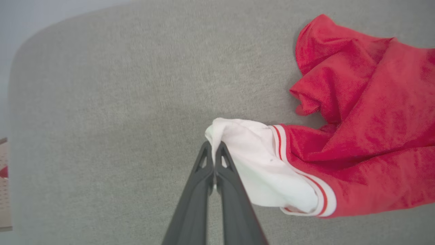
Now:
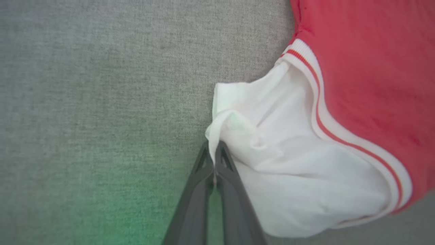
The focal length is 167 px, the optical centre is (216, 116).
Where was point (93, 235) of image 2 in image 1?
out of view
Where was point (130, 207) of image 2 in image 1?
out of view
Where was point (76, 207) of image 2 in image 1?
out of view
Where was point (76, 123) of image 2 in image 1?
out of view
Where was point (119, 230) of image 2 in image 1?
out of view
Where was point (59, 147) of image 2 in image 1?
out of view
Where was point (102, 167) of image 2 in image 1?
out of view
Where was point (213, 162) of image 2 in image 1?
on the gripper
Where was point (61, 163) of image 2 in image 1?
out of view
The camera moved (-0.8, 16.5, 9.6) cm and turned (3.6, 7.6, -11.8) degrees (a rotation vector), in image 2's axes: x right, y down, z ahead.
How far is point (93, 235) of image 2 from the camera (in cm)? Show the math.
Same point in image 1: out of view, so can't triangulate
Estimated depth: about 8.1 cm
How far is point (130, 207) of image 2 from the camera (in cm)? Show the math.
Same point in image 1: out of view, so can't triangulate
Estimated depth: about 8.5 cm
